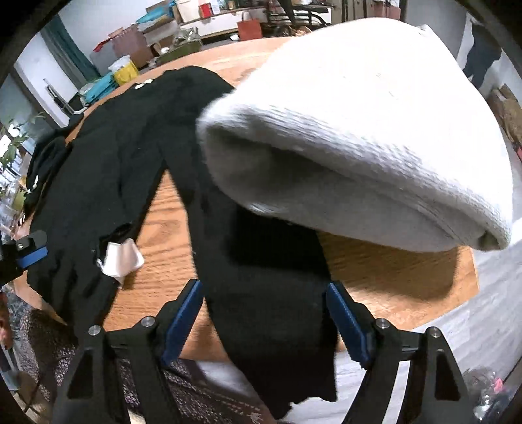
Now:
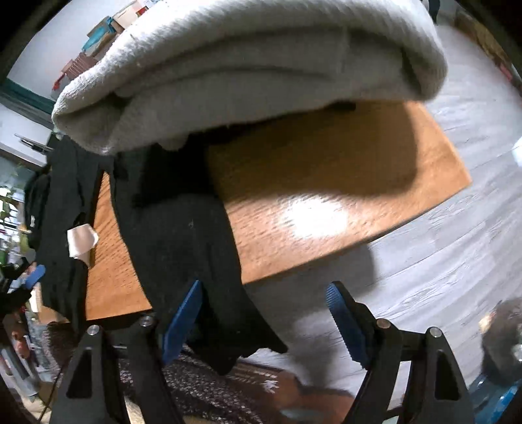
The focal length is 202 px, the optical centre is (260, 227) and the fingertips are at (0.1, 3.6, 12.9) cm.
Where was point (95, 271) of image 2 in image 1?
[130, 295]
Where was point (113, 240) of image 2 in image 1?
[171, 275]
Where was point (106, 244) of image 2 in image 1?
[157, 274]
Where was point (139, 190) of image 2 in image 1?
[234, 238]
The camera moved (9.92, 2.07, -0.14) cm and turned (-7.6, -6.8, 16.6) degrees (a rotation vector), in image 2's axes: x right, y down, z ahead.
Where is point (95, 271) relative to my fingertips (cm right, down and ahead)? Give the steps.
Same point in image 1: (130, 295)
Lens distortion: too large to triangulate
Depth ≈ 16.4 cm
Right of the camera ≈ -18.3 cm
Down from the camera ≈ 4.8 cm
Offset = (right, down, depth) - fingertips = (-18.3, 4.8, 16.4) - (0.1, 3.6, 12.9) = (-18.4, 1.2, 3.5) cm
If I closed now, would that point be between the fingertips? no
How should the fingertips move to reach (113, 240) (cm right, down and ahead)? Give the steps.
Same point in image 1: (171, 275)
Lens distortion: too large to triangulate
Depth ≈ 15.6 cm
Right of the camera ≈ -14.1 cm
Down from the camera ≈ 1.2 cm
Offset = (right, down, depth) - fingertips = (-14.1, 1.2, 15.6) - (0.1, 3.6, 12.9) = (-14.2, -2.4, 2.7) cm
If I closed now, would that point be between the fingertips? no
